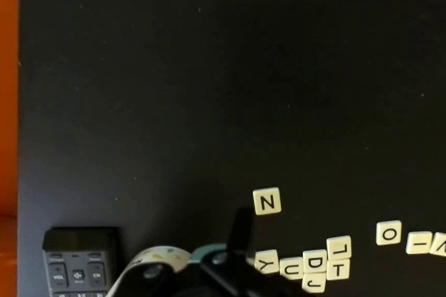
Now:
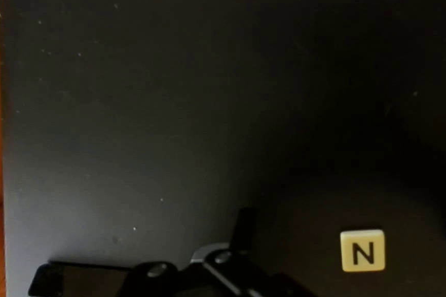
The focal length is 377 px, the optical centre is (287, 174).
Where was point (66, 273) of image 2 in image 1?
[69, 234]
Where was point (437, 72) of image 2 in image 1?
[298, 94]
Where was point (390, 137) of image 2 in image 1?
[276, 132]
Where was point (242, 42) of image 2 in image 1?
[184, 79]
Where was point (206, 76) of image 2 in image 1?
[162, 100]
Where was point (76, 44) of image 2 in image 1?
[74, 82]
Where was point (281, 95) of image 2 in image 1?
[210, 110]
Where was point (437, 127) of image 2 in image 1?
[302, 125]
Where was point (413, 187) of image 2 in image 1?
[292, 160]
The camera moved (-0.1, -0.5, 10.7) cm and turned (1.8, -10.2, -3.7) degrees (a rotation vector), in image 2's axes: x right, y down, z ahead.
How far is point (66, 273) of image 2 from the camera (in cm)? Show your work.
Same point in image 1: (69, 234)
Lens distortion: small
Without the rotation = (69, 234) rotated by (-1.8, 10.2, 3.7) degrees = (147, 230)
Parallax in x = 147 - 66 = 81 px
Pixels from centre = 147 - 287 = -140 px
Depth = (focal length × move right - pixels from centre × move ahead) / parallax = (377 × (-0.1) - (-140) × 10.7) / 81 = (-37.7 - (-1498)) / 81 = 1460.3 / 81 = 18.0 cm
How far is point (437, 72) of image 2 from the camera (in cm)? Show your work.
Same point in image 1: (298, 94)
Lens distortion: small
Without the rotation = (298, 94) rotated by (-1.8, 10.2, 3.7) degrees = (371, 108)
Parallax in x = 371 - 437 = -66 px
Pixels from centre = 371 - 287 = 84 px
Depth = (focal length × move right - pixels from centre × move ahead) / parallax = (377 × (-0.1) - 84 × 10.7) / (-66) = (-37.7 - 898.8) / (-66) = -936.5 / (-66) = 14.2 cm
